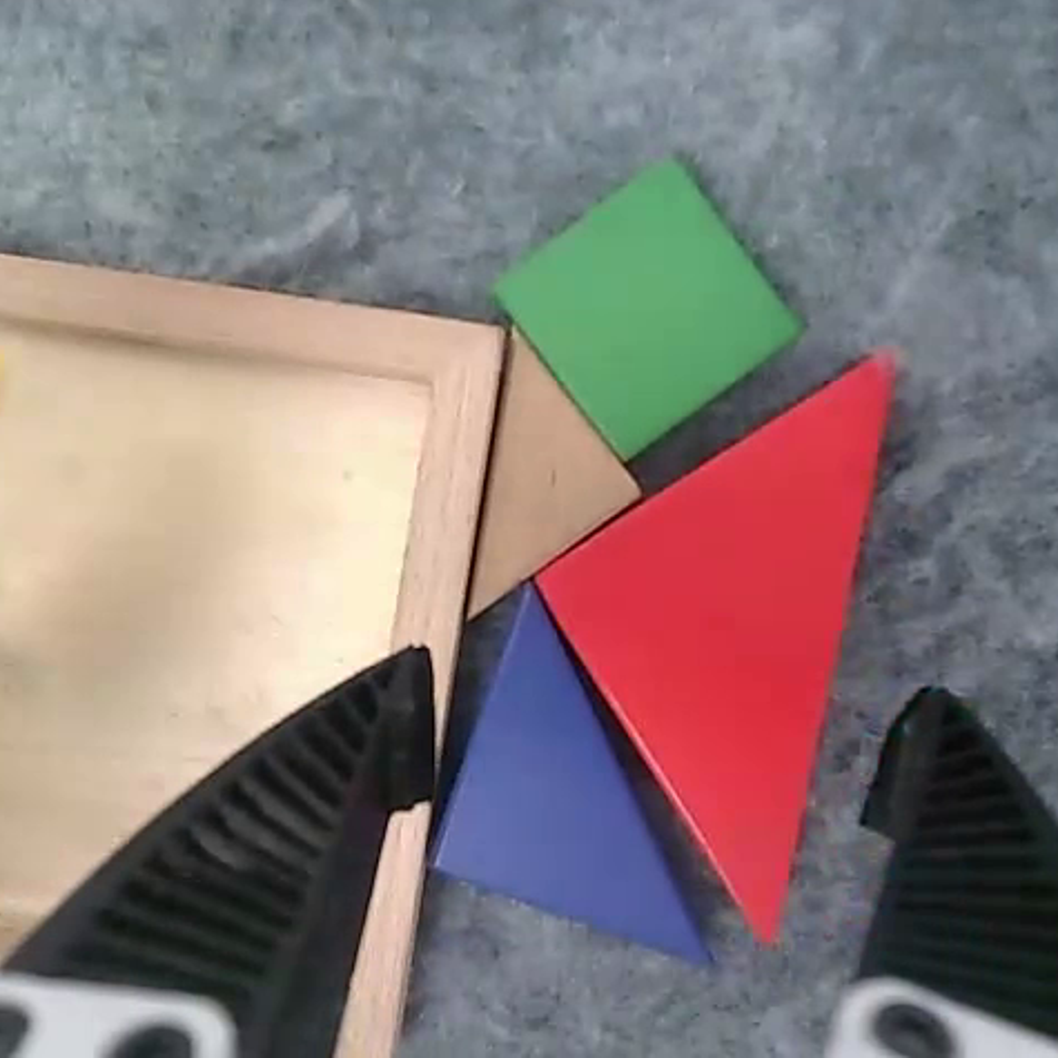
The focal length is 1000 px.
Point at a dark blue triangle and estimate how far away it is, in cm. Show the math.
Position in the image: (553, 794)
Edge pixels: (431, 860), (629, 768)
Span in pixels = sqrt((629 - 431)**2 + (860 - 768)**2) = 218 px
Actual span ~ 3.5 cm
Distance from the camera = focal length * actual span / span in pixels = 1000 * 3.5 / 218 = 16.1 cm
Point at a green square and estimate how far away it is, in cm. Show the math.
Position in the image: (647, 308)
Edge pixels: (553, 377), (737, 241)
Span in pixels = sqrt((737 - 553)**2 + (377 - 241)**2) = 229 px
Actual span ~ 3.6 cm
Distance from the camera = focal length * actual span / span in pixels = 1000 * 3.6 / 229 = 15.7 cm
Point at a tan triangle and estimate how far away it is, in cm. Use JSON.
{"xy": [542, 466], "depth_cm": 16.5}
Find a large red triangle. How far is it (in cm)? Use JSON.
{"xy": [731, 635], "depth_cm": 15.8}
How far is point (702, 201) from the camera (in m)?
0.16
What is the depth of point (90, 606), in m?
0.17
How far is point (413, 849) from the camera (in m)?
0.16
